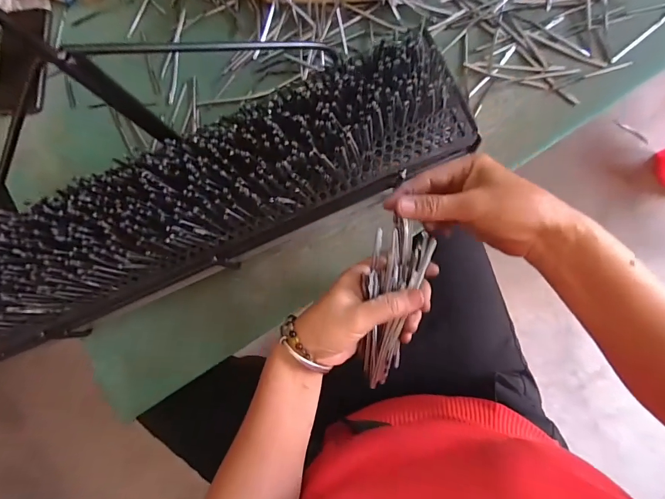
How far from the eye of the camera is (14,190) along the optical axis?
50.6 cm

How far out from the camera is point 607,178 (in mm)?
1109

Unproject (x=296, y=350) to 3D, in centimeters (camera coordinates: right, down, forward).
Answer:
(-3.1, 8.6, 31.8)

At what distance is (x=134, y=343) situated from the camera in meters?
0.48

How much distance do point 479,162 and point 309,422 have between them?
0.27m

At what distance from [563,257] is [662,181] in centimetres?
104.2

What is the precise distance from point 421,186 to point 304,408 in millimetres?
220

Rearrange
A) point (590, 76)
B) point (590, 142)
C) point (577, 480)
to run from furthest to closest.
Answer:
point (590, 142) > point (590, 76) > point (577, 480)

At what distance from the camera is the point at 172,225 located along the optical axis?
362 mm

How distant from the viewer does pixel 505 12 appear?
0.48 meters

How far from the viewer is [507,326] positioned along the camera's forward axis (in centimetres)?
48.8

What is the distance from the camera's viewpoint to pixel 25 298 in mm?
378

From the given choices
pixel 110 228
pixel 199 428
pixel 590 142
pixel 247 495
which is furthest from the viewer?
pixel 590 142

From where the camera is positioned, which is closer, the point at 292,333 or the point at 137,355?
the point at 292,333

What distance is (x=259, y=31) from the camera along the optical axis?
51.8 cm

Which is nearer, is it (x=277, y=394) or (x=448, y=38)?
(x=277, y=394)

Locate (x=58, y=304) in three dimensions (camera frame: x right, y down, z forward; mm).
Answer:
(-302, 61, 405)

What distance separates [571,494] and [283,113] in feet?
1.21

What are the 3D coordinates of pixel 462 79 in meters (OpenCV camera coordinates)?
(0.164, -0.214, 0.474)

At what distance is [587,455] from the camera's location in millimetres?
1037

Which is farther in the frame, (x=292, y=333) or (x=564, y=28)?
(x=564, y=28)

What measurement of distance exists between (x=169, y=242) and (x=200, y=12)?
37.5cm

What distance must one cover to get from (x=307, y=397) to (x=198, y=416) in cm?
28.2
